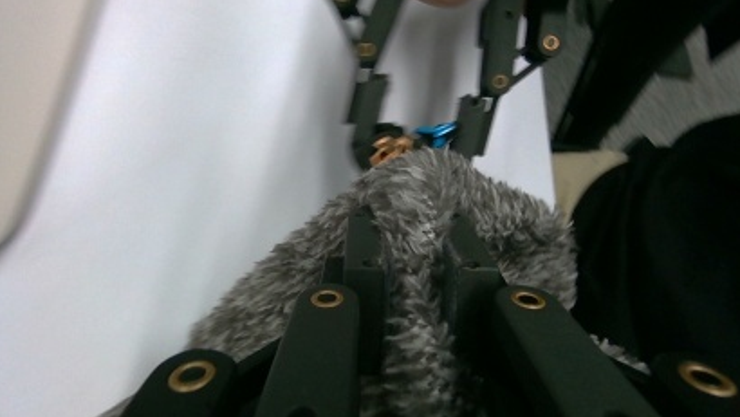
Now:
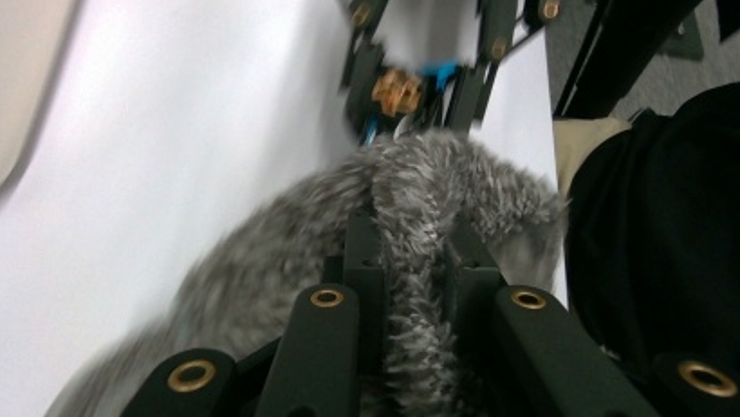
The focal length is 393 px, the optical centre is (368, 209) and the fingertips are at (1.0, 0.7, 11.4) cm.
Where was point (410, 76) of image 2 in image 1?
[407, 134]
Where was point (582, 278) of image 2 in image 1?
[586, 318]
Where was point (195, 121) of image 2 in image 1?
[196, 170]
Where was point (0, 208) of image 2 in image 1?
[1, 265]
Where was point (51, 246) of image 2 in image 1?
[52, 303]
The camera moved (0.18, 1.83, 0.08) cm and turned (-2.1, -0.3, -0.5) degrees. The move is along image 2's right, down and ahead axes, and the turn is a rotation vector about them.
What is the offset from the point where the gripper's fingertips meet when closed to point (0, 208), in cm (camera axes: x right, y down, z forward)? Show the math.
Match in image 1: (1, 265)
Lens distortion: small
Corrected for the turn = (1, 265) rotated by (2.1, 0.3, 0.5) degrees = (6, 247)
Disparity in y = 247 - 208 = 39 px
Pixels from centre = 247 - 209 = 38 px
Depth = (focal length * move down - pixels from centre * move ahead) / disparity = (393 * 1.83 - 38 * 0.08) / 39 = (719.19 - 3.04) / 39 = 716.15 / 39 = 18.4 cm
Right of the camera ~ -17.4 cm
Down from the camera ~ -0.1 cm
Offset = (right, down, depth) - fingertips = (-17.4, -0.1, 18.4) - (1.0, 0.7, 11.4) = (-18.4, -0.8, 7.0) cm
Between the fingers? no
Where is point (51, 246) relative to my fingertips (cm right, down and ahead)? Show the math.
Match in image 1: (52, 303)
Lens distortion: small
Corrected for the turn = (52, 303) rotated by (2.1, 0.3, 0.5) degrees = (57, 285)
Disparity in y = 285 - 246 = 39 px
Pixels from centre = 285 - 209 = 76 px
Depth = (focal length * move down - pixels from centre * move ahead) / disparity = (393 * 1.83 - 76 * 0.08) / 39 = (719.19 - 6.08) / 39 = 713.11 / 39 = 18.3 cm
Right of the camera ~ -15.0 cm
Down from the camera ~ 1.7 cm
Offset = (right, down, depth) - fingertips = (-15.0, 1.7, 18.3) - (1.0, 0.7, 11.4) = (-16.0, 1.0, 6.9) cm
Between the fingers? no
